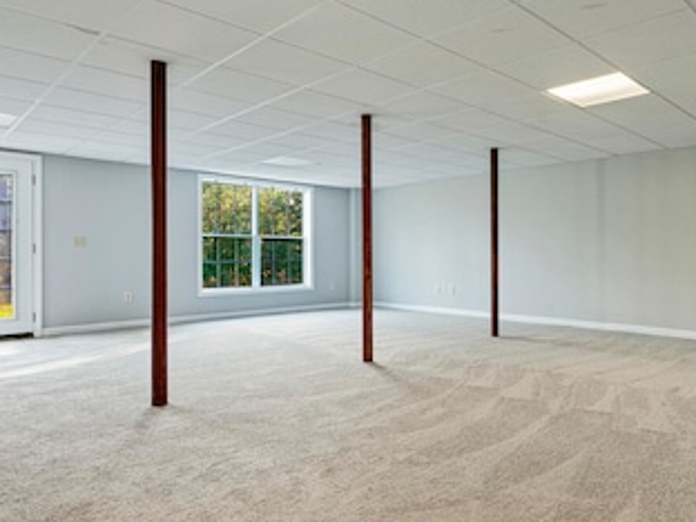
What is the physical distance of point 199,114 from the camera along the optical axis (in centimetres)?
592

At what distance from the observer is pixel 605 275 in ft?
24.3

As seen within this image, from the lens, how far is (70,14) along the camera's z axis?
12.0 ft

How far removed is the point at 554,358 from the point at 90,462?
4.17 meters

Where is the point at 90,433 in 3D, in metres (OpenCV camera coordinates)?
(-1.49, 1.05, 3.70)

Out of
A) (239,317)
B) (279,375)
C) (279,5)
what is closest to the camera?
(279,5)

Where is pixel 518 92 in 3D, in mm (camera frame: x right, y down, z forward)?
(1462, -1408, 4670)

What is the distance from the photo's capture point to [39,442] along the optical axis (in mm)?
3569

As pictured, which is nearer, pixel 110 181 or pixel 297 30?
pixel 297 30

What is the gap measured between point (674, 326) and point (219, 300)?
7.06 meters

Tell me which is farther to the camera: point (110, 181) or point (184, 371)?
point (110, 181)

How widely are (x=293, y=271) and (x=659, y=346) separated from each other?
269 inches

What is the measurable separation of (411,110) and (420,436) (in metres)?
3.25

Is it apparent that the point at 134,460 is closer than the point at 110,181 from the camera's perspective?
Yes

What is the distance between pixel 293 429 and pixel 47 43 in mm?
2944

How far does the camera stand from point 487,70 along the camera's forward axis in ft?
13.6

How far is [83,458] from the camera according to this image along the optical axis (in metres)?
3.25

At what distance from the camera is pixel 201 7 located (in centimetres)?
342

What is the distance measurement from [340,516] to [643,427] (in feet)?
6.76

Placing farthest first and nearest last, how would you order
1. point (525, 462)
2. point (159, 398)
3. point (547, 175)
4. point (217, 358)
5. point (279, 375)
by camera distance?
point (547, 175) > point (217, 358) > point (279, 375) > point (159, 398) > point (525, 462)

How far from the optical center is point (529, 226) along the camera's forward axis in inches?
334

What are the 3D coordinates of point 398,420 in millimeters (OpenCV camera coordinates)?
(350, 1028, 3624)

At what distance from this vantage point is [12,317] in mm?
8202
